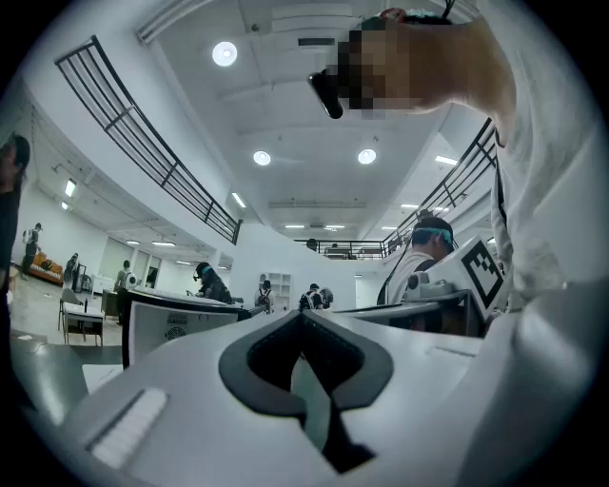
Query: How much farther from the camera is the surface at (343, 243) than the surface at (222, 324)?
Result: 592 cm
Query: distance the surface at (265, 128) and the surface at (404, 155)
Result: 457 cm
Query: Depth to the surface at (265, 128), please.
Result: 368 cm
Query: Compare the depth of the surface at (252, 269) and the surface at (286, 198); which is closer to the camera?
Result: the surface at (252, 269)
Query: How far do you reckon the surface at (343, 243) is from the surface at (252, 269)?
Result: 417 cm
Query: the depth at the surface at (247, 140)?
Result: 397 cm
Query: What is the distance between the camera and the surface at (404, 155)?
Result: 374 cm
